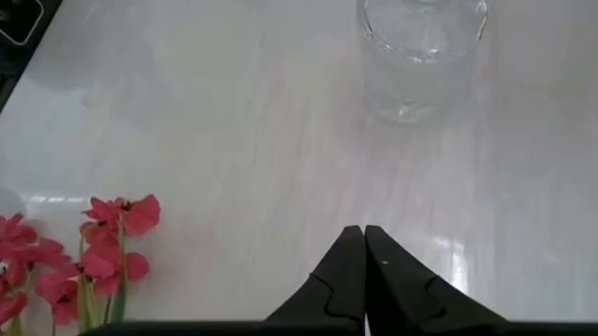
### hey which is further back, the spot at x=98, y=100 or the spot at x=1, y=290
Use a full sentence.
In this photo, of the spot at x=98, y=100 and the spot at x=1, y=290, the more distant one is the spot at x=98, y=100.

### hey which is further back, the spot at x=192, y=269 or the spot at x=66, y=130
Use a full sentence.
In this photo, of the spot at x=192, y=269 and the spot at x=66, y=130, the more distant one is the spot at x=66, y=130.

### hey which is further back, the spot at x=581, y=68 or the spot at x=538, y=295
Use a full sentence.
In this photo, of the spot at x=581, y=68 and the spot at x=538, y=295, the more distant one is the spot at x=581, y=68.

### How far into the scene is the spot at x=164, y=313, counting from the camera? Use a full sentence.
Measured from the camera, the spot at x=164, y=313 is 8.8 inches away.

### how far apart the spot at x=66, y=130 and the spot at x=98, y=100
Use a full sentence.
The distance from the spot at x=66, y=130 to the spot at x=98, y=100 is 1.2 inches.

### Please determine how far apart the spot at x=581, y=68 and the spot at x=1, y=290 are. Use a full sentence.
The distance from the spot at x=581, y=68 to the spot at x=1, y=290 is 15.8 inches.

